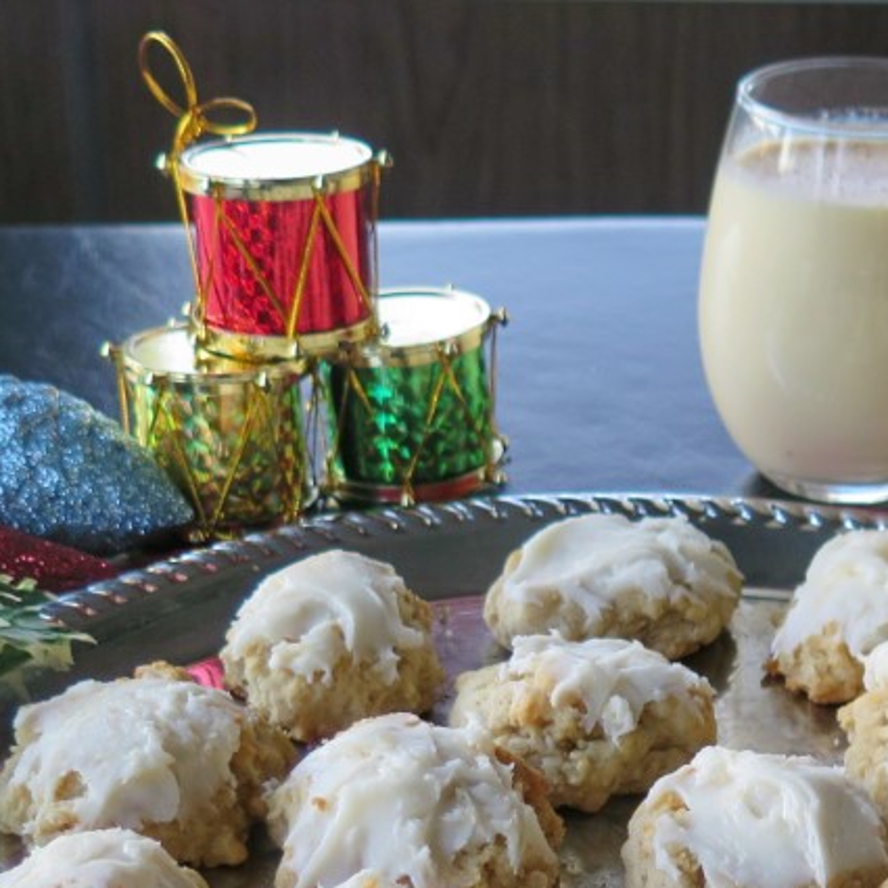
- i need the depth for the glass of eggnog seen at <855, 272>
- 800 millimeters
